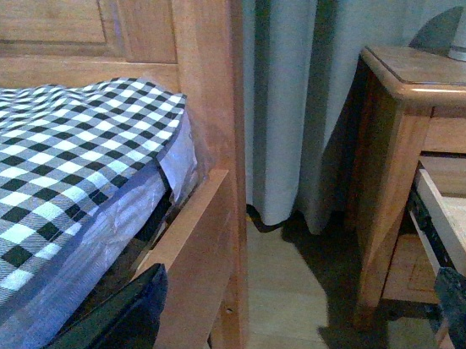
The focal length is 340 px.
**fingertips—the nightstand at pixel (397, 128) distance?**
Around 15.5 in to the nightstand at pixel (397, 128).

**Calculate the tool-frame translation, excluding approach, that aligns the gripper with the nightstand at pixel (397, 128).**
Move 6.3 in to the right and 2.4 in down.

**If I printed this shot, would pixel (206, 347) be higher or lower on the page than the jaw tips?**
Pixel (206, 347) is lower in the shot.

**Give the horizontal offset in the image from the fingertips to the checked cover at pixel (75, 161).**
I'd say 5.5 in to the left.

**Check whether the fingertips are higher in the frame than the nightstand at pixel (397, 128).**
No.

